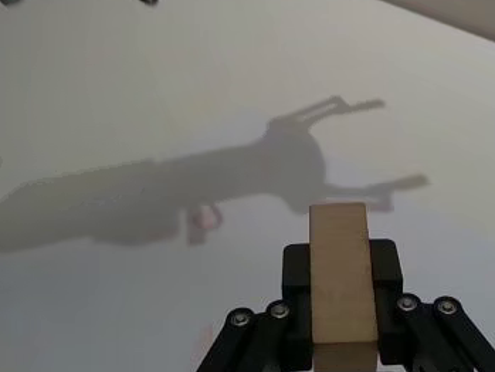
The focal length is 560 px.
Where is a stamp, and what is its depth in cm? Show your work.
Pixel: (341, 286)
Edges: (311, 289), (374, 286)
Size in the image = √((374 - 311)² + (289 - 286)²) = 63 px
Real size ≈ 1.7 cm
Depth = focal length · real size / size in the image = 560 · 1.7 / 63 = 15.1 cm
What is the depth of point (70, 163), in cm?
37.7
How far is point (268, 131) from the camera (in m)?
0.394
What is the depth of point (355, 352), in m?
0.142
